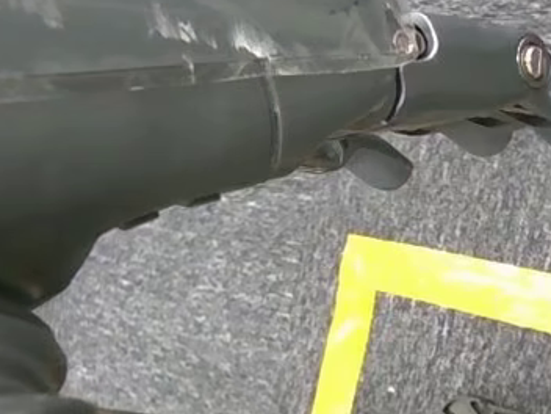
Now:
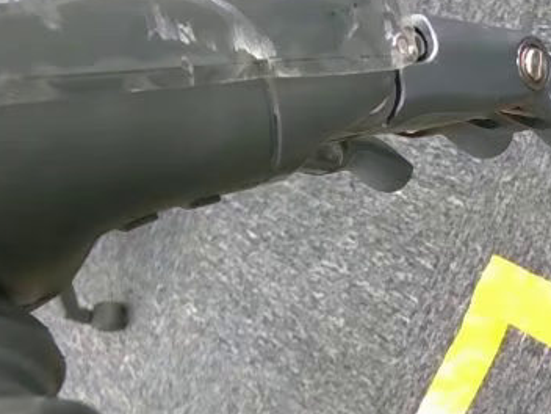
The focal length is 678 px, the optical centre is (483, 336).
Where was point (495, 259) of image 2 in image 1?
[351, 238]
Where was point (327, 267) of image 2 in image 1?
[203, 290]
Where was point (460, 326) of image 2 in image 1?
[335, 306]
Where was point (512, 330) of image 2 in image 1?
[380, 295]
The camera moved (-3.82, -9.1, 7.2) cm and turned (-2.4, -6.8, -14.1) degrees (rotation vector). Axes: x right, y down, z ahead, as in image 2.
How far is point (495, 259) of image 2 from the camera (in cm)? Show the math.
Same point in image 1: (351, 238)
Lens distortion: small
With the camera's turn undone = (351, 238) rotated by (2.4, 6.8, 14.1) degrees = (463, 191)
Shift in y = 191 - 259 = -68 px
Pixels from centre = 191 - 336 = -145 px
Depth = (focal length × move down - pixels from centre × move ahead) / shift = (678 × (-9.1) - (-145) × 7.2) / (-68) = (-6169.8 - (-1044)) / (-68) = -5125.8 / (-68) = 75.4 cm
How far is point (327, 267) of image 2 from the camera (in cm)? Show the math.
Same point in image 1: (203, 290)
Lens distortion: small
With the camera's turn undone = (203, 290) rotated by (2.4, 6.8, 14.1) degrees = (313, 209)
Shift in y = 209 - 267 = -58 px
Pixels from centre = 209 - 336 = -127 px
Depth = (focal length × move down - pixels from centre × move ahead) / shift = (678 × (-9.1) - (-127) × 7.2) / (-58) = (-6169.8 - (-914.4)) / (-58) = -5255.4 / (-58) = 90.6 cm
